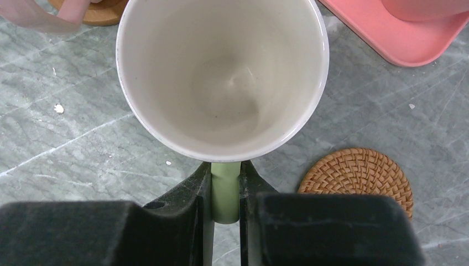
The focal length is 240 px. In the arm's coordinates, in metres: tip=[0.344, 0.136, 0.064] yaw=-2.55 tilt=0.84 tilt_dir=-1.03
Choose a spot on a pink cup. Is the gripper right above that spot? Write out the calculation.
Pink cup: at (20, 11)
Spot straight below the gripper: (229, 162)
Error right in the image ≈ -0.086 m
Error up in the image ≈ 0.069 m
Image right, in the arm's axes = (cos(yaw), sin(yaw)) = (cos(-2.55), sin(-2.55)) = (-0.830, -0.558)
Image up, in the arm's axes = (-sin(yaw), cos(yaw)) = (0.558, -0.830)
Move = error right × image right + error up × image up = -0.086 × (-0.830, -0.558) + 0.069 × (0.558, -0.830) = (0.110, -0.009) m
Target = tip + move = (0.344, 0.136) + (0.110, -0.009) = (0.454, 0.127) m
Length of the move = √(0.110² + (-0.009)²) = 0.110 m
Lined up (within 0.02 m)? 0.110 ≥ 0.02, so no
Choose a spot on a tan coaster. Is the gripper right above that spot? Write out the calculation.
Tan coaster: at (355, 171)
Spot straight below the gripper: (229, 162)
Error right in the image ≈ 0.110 m
Error up in the image ≈ -0.017 m
Image right, in the arm's axes = (cos(yaw), sin(yaw)) = (cos(-2.55), sin(-2.55)) = (-0.830, -0.558)
Image up, in the arm's axes = (-sin(yaw), cos(yaw)) = (0.558, -0.830)
Move = error right × image right + error up × image up = 0.110 × (-0.830, -0.558) + (-0.017) × (0.558, -0.830) = (-0.101, -0.047) m
Target = tip + move = (0.344, 0.136) + (-0.101, -0.047) = (0.243, 0.089) m
Length of the move = √((-0.101)² + (-0.047)²) = 0.111 m
Lined up (within 0.02 m)? 0.111 ≥ 0.02, so no
